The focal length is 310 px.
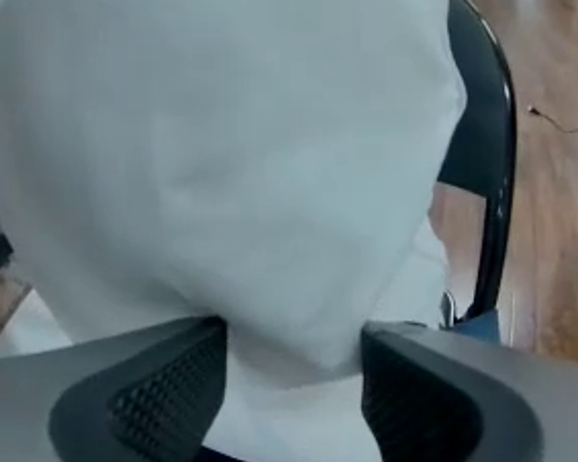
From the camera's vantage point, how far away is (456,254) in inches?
38.61

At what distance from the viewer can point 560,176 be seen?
0.94 m

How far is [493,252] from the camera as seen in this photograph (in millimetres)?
254

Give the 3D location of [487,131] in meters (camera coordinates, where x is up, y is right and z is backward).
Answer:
(0.076, 0.165, -0.220)

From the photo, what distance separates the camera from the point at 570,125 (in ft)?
3.38

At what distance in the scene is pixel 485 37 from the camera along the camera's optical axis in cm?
18.4

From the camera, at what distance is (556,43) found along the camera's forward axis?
1.34 metres

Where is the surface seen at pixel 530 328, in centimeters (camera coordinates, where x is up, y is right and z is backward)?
(-30.8, 68.5, -76.3)

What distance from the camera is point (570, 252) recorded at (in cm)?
80.9

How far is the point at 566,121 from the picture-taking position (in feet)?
3.44

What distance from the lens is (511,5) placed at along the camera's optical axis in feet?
5.75
